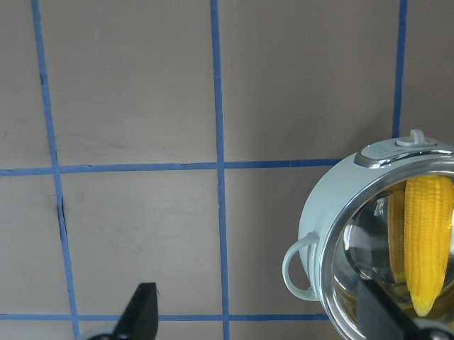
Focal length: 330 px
1. In gripper terms, how much left/right and up/down until the tool tip points at the corn @ column 429, row 193? Answer in inches.
8.4 to the right / 0.4 up
2. How far does the hand have to reach forward to get level with the corn @ column 429, row 193? Answer in inches.
8.2
